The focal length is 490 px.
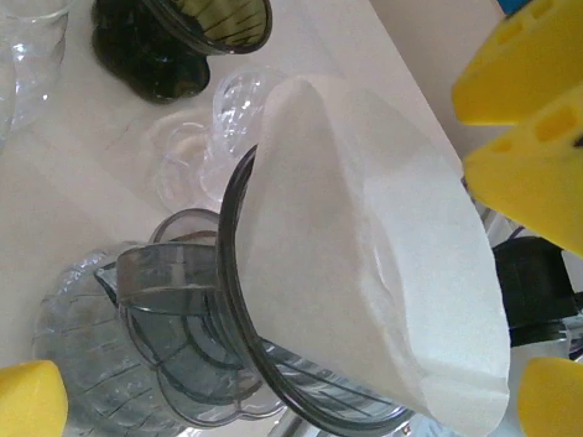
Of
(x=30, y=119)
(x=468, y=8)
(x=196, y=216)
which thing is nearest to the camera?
(x=196, y=216)

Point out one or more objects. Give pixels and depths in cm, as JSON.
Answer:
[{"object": "dark dripper", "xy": [190, 0], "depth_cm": 35.7}]

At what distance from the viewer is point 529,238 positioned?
0.41 m

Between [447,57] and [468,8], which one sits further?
[447,57]

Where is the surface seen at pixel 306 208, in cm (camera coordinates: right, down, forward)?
(0.4, -0.3, 13.2)

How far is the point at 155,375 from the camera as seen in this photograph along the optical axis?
187 millimetres

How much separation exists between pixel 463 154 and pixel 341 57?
29.2 cm

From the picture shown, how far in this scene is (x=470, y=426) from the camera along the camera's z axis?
142 millimetres

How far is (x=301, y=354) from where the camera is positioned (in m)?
0.13

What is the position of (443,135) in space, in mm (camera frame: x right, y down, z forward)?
(211, -115, 674)

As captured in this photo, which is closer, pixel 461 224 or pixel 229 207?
pixel 229 207

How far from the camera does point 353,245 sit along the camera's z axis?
0.12 meters

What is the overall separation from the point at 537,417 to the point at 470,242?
0.296 ft

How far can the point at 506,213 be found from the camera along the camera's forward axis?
0.443ft

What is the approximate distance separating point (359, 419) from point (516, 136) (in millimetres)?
94

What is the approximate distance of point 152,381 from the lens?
189 mm

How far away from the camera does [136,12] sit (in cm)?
31.9

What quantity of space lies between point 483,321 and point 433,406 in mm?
46
